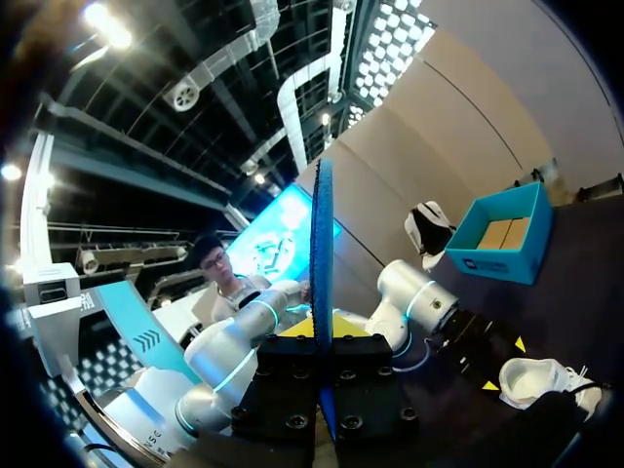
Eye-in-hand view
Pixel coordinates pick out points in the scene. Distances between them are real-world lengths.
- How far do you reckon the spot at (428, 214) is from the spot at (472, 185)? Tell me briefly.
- Straight line: 1.1 metres.
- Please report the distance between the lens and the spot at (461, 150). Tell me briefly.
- Depth: 1.8 metres.
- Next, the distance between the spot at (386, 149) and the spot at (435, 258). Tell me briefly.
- Around 1.2 metres.
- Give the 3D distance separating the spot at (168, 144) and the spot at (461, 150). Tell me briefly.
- Estimated: 5.4 metres.
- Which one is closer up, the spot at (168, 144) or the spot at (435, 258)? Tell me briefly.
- That would be the spot at (435, 258).
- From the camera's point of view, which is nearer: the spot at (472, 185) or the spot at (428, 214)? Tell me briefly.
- It's the spot at (428, 214).
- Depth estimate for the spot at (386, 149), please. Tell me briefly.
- 2.0 metres from the camera.
